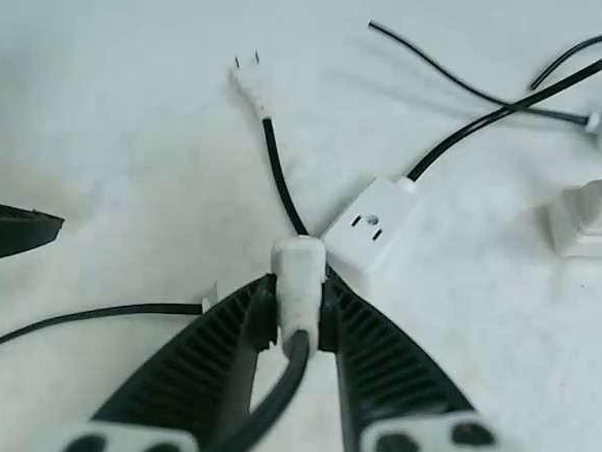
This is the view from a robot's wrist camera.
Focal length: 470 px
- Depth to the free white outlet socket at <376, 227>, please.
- About 0.230 m
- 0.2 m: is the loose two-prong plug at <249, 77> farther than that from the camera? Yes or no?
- Yes
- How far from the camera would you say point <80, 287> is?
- About 0.253 m
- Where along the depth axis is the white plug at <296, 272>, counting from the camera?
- About 0.130 m
